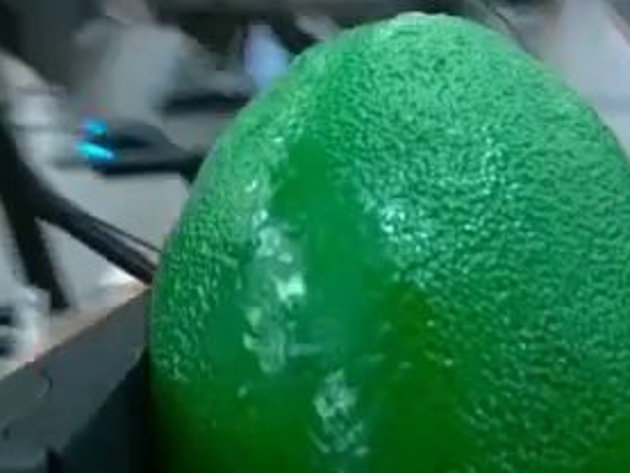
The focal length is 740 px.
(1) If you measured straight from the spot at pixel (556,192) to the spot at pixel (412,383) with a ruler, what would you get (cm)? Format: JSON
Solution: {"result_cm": 2.2}
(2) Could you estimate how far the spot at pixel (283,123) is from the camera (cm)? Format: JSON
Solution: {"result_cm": 7.4}
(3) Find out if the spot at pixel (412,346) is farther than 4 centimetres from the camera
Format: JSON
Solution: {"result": true}
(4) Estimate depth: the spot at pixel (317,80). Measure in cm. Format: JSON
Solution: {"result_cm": 7.6}
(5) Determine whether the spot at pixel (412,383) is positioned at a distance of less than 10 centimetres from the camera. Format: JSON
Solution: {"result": true}
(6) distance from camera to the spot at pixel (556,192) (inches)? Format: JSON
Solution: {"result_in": 2.7}
